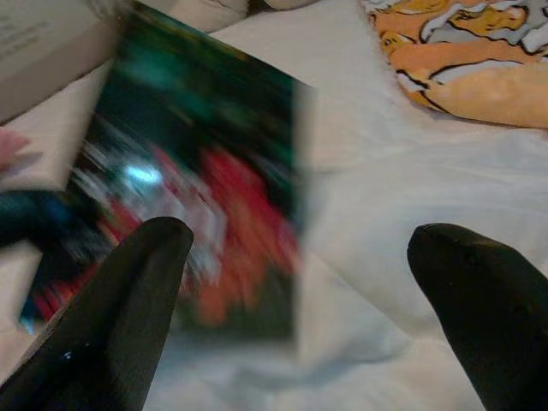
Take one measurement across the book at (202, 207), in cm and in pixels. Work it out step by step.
Physical size: about 16.8 cm
Opposite edges: (75, 163), (299, 242)
Apparent size = sqrt((299 - 75)^2 + (242 - 163)^2) = 238 px
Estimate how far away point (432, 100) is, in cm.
37.9
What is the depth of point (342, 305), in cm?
22.6
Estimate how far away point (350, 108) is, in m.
0.440
